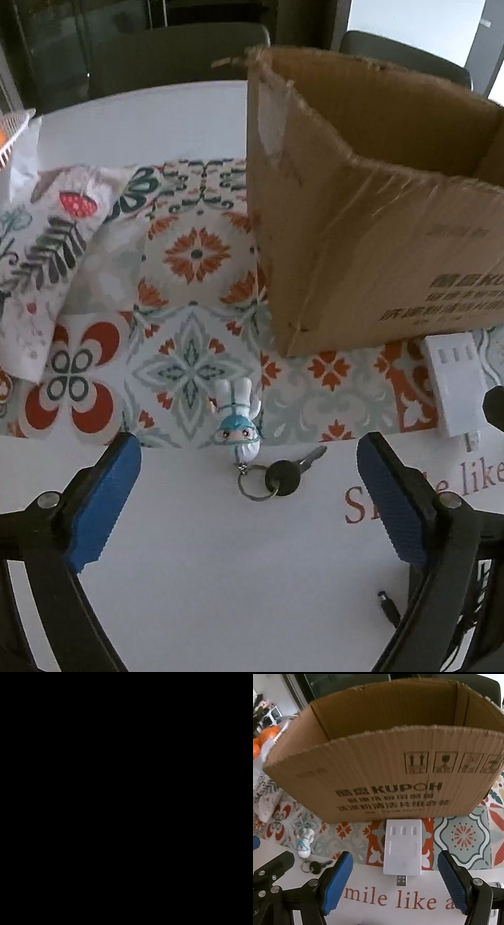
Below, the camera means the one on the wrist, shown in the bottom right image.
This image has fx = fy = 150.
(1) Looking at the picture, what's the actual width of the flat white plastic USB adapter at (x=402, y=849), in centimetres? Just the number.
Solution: 4.8
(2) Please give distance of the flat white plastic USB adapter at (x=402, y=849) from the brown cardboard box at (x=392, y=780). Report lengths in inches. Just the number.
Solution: 3.8
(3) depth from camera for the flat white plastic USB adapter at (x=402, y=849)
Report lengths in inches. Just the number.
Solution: 7.1
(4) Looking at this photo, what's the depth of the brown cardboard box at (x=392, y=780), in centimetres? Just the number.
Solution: 12.0
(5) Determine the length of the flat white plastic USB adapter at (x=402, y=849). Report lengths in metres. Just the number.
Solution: 0.087
